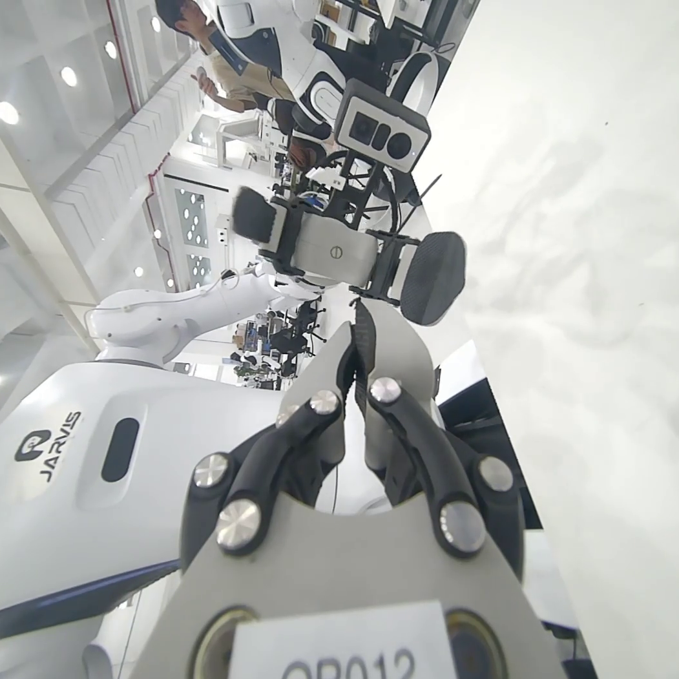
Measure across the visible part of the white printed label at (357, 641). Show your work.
Actual size ~ 3.4 cm
Edge pixels: (234, 641), (448, 641)
Size in the image = 448 - 234 = 214 px
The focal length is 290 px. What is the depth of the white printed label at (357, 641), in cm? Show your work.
Depth = focal length * actual size / size in the image = 290 * 3.4 / 214 = 4.6 cm
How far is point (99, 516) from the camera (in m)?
0.299
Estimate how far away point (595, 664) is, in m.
0.179
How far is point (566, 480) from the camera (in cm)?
21.1
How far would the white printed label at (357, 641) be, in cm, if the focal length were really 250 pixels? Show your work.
Depth = focal length * actual size / size in the image = 250 * 3.4 / 214 = 4.0 cm
